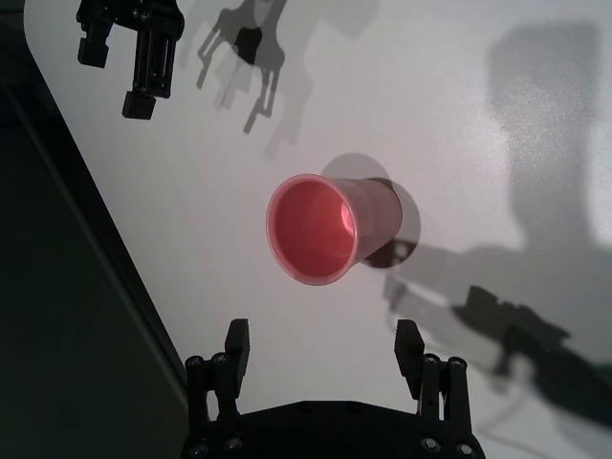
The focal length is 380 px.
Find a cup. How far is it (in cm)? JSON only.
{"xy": [326, 224], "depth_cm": 28.8}
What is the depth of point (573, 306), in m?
0.218
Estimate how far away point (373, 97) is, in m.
0.275
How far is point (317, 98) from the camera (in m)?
0.304
